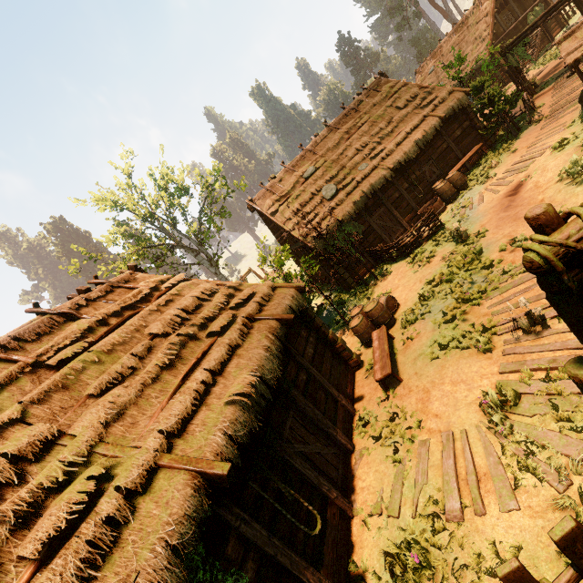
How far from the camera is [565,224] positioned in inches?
83.7

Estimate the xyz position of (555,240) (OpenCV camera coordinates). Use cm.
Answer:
(187, -36, 206)

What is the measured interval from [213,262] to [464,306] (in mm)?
20090

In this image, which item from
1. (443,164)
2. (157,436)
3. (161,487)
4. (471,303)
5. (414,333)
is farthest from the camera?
(443,164)

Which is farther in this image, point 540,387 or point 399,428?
point 399,428

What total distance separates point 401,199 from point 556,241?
52.0 ft

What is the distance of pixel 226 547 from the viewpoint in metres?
4.01

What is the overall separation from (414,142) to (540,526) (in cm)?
1694

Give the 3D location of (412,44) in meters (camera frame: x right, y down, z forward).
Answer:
(24.09, -49.37, 58.19)

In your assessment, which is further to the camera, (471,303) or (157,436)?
(471,303)

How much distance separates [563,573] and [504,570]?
742 millimetres

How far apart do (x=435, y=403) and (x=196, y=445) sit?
5.08m

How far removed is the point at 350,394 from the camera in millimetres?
8719

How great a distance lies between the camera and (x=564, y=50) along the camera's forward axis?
10.2 m

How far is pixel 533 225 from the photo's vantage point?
7.23 ft

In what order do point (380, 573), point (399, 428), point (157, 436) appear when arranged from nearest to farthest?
1. point (157, 436)
2. point (380, 573)
3. point (399, 428)

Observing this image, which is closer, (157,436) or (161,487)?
(161,487)

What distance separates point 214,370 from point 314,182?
1458cm

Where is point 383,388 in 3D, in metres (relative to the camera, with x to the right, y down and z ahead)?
(2.57, 2.70, 8.11)

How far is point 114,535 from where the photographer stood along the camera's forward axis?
3.40 metres

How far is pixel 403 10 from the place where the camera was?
51438 millimetres

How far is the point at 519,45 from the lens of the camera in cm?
1778

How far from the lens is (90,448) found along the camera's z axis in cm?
436
